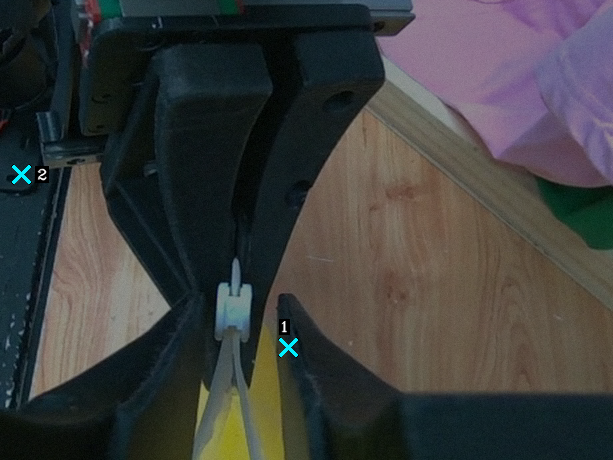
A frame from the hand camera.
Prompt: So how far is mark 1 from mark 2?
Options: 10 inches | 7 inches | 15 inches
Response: 15 inches

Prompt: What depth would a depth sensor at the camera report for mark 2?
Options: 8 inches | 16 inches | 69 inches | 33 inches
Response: 16 inches

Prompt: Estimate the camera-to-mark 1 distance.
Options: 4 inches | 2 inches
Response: 4 inches

